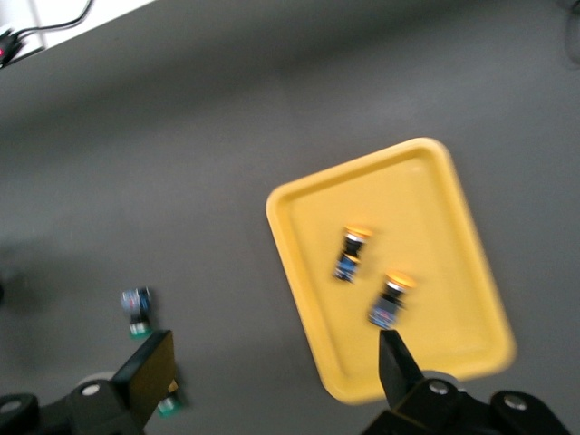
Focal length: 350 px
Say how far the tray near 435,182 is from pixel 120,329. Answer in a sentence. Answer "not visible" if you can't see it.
Going straight from the tray near 435,182 to pixel 120,329 covers 0.58 m.
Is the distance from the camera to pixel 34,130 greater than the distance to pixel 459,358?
Yes.
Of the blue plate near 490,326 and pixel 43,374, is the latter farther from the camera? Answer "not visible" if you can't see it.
not visible
